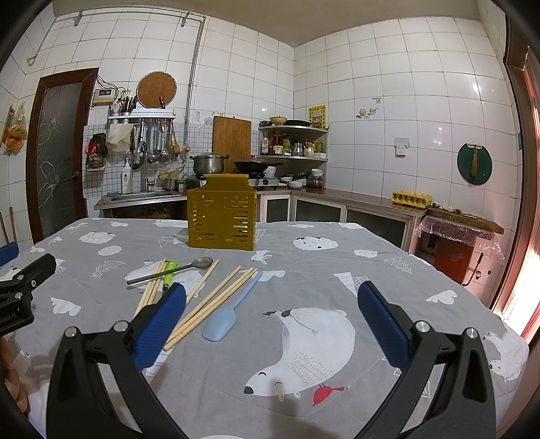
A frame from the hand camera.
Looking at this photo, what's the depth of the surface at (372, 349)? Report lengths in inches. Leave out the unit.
7.0
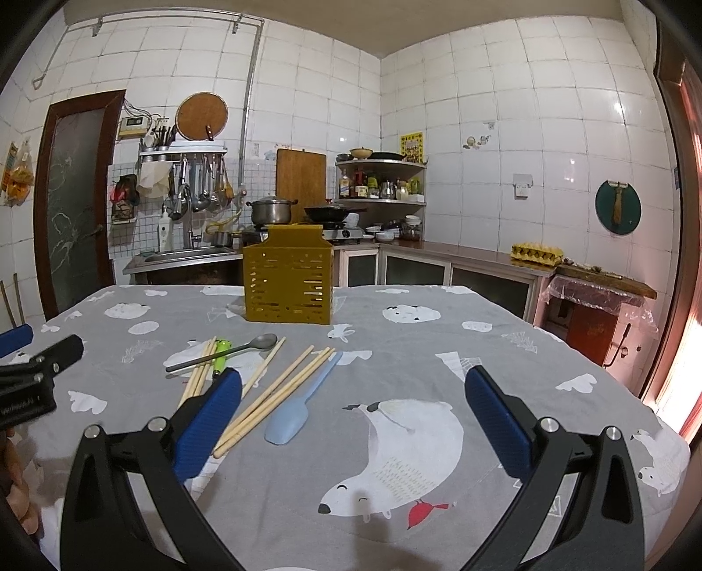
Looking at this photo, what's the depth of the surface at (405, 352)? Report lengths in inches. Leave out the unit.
14.2
